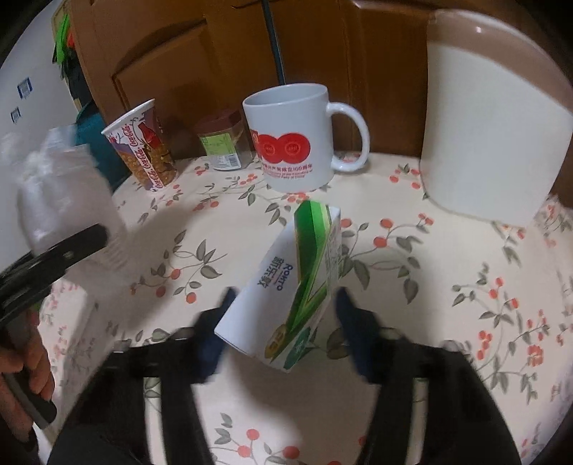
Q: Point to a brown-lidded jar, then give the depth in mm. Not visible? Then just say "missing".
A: (222, 143), 242 mm
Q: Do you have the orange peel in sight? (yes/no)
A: no
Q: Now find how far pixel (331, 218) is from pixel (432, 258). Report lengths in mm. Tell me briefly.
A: Pixel (432, 258) and pixel (331, 218) are 106 mm apart.
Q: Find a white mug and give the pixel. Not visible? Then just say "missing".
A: (294, 143)
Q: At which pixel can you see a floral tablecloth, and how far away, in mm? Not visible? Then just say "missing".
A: (430, 286), 132 mm
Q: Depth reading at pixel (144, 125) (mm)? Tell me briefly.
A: From the lens, pixel (144, 125) is about 214 mm away.
